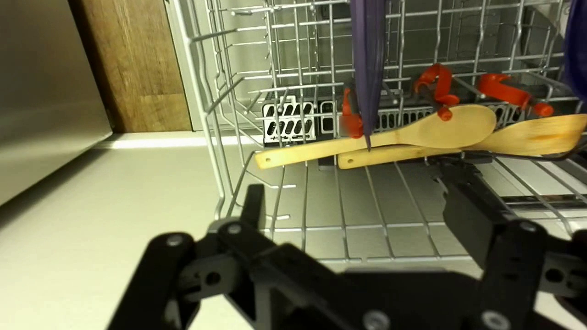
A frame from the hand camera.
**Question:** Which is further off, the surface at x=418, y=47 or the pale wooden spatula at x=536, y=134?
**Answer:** The surface at x=418, y=47

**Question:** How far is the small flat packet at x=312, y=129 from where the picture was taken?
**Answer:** Not in this picture

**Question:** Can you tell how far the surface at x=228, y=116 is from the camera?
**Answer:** Approx. 0.826 metres

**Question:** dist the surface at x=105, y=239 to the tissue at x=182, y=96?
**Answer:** No tissue visible

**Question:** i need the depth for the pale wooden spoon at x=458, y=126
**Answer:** Approx. 0.418 metres

